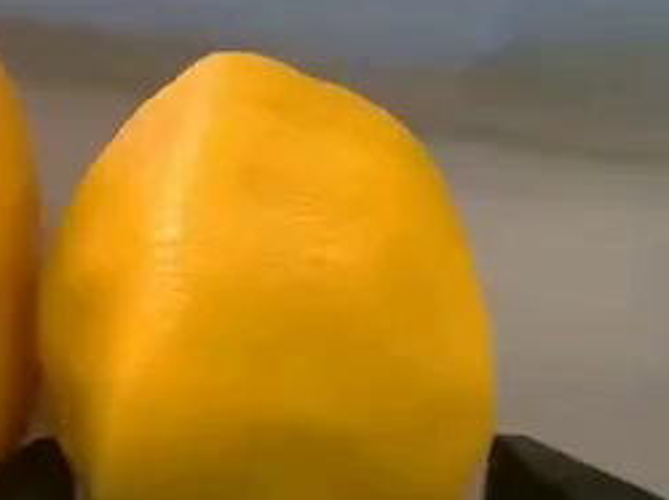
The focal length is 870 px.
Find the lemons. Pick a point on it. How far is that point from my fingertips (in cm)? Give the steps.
Where the fingertips would meet: at (298, 474), depth ≈ 10.9 cm
Lemons: at (266, 351), depth ≈ 8.3 cm
Forward = object depth - fingertip depth = 8.3 - 10.9 = -2.6 cm
Right of the fingertips ≈ -0.6 cm
Down from the fingertips ≈ -1.6 cm
Distance = sqrt(forward^2 + right^2 + down^2) = sqrt((-2.6)^2 + (-0.6)^2 + (-1.6)^2) = 3.1 cm
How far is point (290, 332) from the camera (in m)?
0.084
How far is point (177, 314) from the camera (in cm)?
8.3
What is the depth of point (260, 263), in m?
0.085
